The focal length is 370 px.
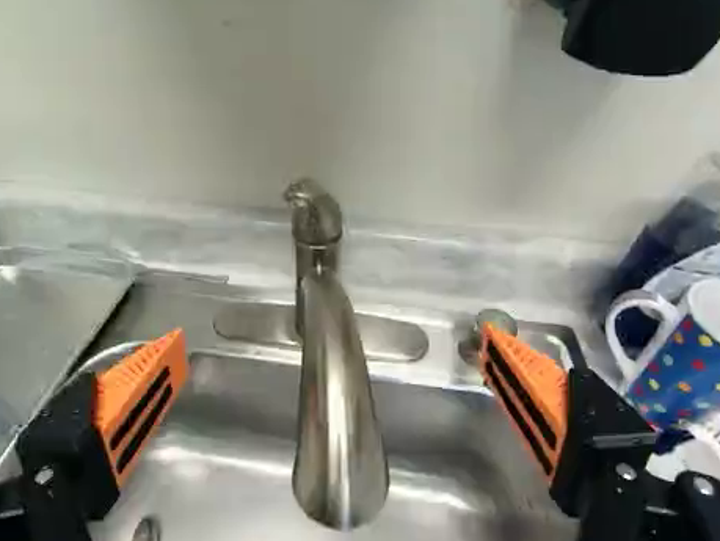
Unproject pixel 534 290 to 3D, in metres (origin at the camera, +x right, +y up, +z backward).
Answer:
(0.218, -0.025, -0.493)

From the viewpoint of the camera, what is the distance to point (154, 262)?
51.0cm

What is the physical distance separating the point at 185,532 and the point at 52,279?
14.89 inches

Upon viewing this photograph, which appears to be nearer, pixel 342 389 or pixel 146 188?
pixel 342 389

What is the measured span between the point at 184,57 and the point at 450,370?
431 mm

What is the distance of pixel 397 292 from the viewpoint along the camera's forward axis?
1.679ft

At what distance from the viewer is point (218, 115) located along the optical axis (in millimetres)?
381

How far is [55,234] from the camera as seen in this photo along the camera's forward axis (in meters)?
0.490

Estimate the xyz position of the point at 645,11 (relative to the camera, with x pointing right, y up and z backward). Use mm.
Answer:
(168, 153, -222)

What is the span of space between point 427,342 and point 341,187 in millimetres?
210

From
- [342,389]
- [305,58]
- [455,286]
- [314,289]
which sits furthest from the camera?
[455,286]

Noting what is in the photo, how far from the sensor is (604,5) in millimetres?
226

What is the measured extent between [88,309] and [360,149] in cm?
38.8

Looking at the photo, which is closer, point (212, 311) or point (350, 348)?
point (350, 348)

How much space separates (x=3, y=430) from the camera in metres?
0.350

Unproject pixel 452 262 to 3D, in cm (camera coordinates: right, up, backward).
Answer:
(11.3, 1.0, -47.4)

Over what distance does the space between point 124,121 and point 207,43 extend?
14.4 centimetres

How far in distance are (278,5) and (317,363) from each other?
0.298 metres

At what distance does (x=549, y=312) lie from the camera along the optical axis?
0.506m

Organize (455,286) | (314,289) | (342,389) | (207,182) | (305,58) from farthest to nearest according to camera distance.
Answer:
1. (455,286)
2. (207,182)
3. (305,58)
4. (314,289)
5. (342,389)

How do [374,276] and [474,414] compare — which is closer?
[474,414]

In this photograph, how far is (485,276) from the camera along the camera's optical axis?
483 mm

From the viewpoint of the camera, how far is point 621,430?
114 mm
